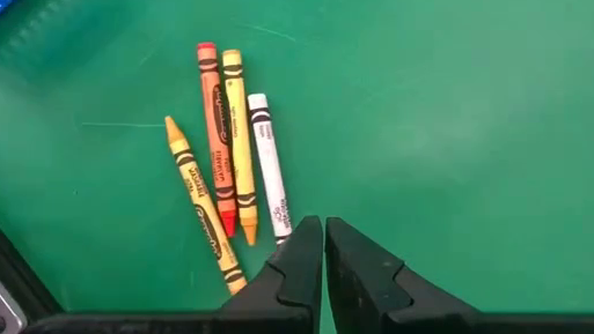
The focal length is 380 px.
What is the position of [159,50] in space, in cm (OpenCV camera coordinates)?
(-6.8, -5.8, 18.4)

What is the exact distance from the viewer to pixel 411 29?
17.6 cm

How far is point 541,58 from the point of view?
173 millimetres

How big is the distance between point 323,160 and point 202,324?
15.0cm

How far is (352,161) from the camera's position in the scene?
18.1 centimetres

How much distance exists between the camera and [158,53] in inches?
7.23

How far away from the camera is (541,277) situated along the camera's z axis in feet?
0.588

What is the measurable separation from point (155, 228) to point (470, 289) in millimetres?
158

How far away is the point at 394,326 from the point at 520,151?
15.4cm

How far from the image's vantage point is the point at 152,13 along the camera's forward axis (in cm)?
18.3

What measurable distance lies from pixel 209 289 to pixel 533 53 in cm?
19.2

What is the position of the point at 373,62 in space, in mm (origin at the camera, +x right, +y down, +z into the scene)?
(36, -49, 178)

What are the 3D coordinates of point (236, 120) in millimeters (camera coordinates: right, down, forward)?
(-29, -22, 176)

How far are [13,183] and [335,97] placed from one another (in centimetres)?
17.3

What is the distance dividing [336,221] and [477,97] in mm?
114

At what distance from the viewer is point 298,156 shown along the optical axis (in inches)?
7.19

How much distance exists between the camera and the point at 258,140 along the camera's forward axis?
17.7 centimetres

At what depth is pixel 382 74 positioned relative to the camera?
7.01 inches
